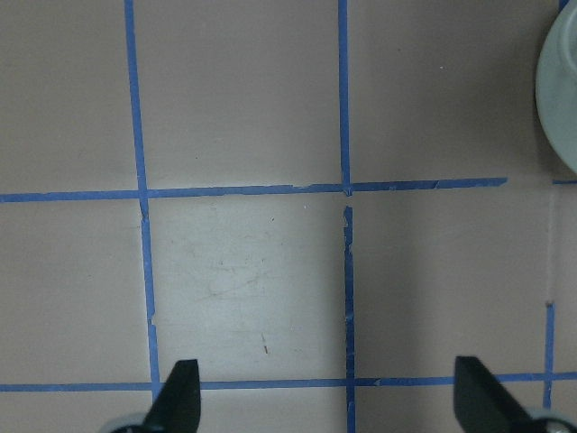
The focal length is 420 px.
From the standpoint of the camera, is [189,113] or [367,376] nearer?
[189,113]

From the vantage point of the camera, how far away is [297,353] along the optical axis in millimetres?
509

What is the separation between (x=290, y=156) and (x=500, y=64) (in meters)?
0.256

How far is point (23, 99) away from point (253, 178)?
0.280 m

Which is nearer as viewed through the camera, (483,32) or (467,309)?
(483,32)

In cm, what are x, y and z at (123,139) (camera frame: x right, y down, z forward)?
(-19.3, -9.1, 48.4)

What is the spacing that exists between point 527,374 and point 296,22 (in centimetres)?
49.8

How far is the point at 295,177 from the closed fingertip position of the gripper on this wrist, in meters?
0.341

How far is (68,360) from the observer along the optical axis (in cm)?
51.6

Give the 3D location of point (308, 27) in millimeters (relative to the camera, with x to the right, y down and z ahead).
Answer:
(20, -212, 465)

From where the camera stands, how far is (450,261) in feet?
1.618

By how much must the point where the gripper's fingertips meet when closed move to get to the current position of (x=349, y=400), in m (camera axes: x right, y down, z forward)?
(0.059, 0.166, 0.355)

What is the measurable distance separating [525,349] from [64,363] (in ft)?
1.849

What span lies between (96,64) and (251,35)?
0.589 ft

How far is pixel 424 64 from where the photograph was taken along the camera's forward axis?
18.41 inches

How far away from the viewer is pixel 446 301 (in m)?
0.499

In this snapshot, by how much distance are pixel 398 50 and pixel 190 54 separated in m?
0.234

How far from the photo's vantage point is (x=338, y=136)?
1.571ft

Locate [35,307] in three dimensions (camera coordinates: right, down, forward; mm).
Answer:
(-311, 109, 509)

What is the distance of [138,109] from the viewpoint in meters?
0.480

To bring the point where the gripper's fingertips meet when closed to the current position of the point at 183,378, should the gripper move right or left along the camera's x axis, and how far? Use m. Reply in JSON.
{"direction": "left", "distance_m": 0.046}

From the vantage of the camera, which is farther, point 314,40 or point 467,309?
point 467,309

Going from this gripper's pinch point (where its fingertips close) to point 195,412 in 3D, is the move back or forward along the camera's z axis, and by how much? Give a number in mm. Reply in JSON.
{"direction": "back", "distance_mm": 21}

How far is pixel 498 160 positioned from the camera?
47.8 centimetres

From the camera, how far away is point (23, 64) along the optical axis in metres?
0.476
